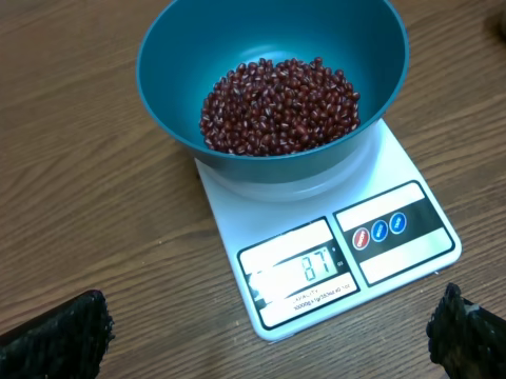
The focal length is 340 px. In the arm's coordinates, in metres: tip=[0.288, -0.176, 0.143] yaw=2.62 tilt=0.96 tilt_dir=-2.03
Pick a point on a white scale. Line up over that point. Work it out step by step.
White scale: pixel (335, 236)
Spot straight below the gripper: (292, 348)
Gap right in the image ≈ 0.031 m
Gap up in the image ≈ 0.070 m
Image right, in the arm's axes = (cos(yaw), sin(yaw)) = (cos(2.62), sin(2.62)) = (-0.867, 0.498)
Image up, in the arm's axes = (-sin(yaw), cos(yaw)) = (-0.498, -0.867)
Move = gap right × image right + gap up × image up = 0.031 × (-0.867, 0.498) + 0.070 × (-0.498, -0.867) = (-0.062, -0.045) m
Goal = tip + move = (0.288, -0.176) + (-0.062, -0.045) = (0.226, -0.221) m
Length of the move = √((-0.062)² + (-0.045)²) = 0.077 m
Lined up already (within 0.02 m)? 0.077 ≥ 0.02, so no
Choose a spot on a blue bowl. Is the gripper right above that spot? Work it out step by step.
Blue bowl: pixel (207, 36)
Spot straight below the gripper: (292, 348)
Gap right in the image ≈ -0.062 m
Gap up in the image ≈ 0.214 m
Image right, in the arm's axes = (cos(yaw), sin(yaw)) = (cos(2.62), sin(2.62)) = (-0.867, 0.498)
Image up, in the arm's axes = (-sin(yaw), cos(yaw)) = (-0.498, -0.867)
Move = gap right × image right + gap up × image up = -0.062 × (-0.867, 0.498) + 0.214 × (-0.498, -0.867) = (-0.053, -0.216) m
Goal = tip + move = (0.288, -0.176) + (-0.053, -0.216) = (0.235, -0.392) m
Length of the move = √((-0.053)² + (-0.216)²) = 0.222 m
Lined up (within 0.02 m)? 0.222 ≥ 0.02, so no
